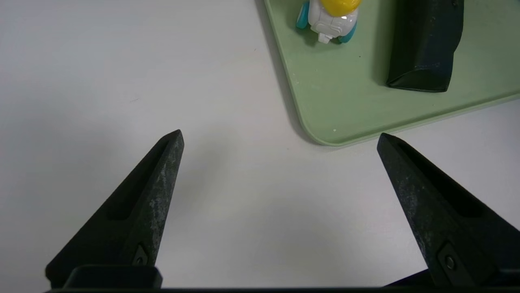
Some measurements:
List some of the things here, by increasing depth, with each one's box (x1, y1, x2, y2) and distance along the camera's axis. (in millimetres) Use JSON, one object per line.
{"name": "white toy with yellow top", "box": [296, 0, 361, 44], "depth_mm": 241}
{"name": "black leather case", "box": [386, 0, 464, 92], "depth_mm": 246}
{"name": "green tray", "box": [265, 0, 520, 146], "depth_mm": 269}

